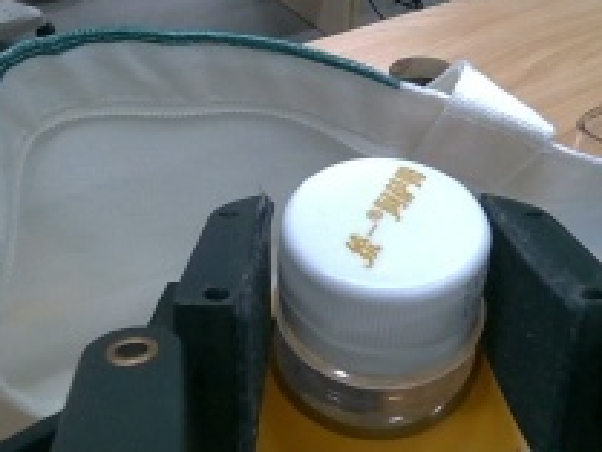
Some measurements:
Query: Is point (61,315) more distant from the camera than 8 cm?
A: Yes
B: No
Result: A
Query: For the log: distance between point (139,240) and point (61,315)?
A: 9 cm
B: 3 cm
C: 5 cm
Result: B
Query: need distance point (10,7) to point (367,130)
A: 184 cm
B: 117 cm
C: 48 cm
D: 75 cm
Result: A
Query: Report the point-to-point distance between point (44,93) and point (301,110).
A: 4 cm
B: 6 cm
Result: B
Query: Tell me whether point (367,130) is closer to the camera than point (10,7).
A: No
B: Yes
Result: B
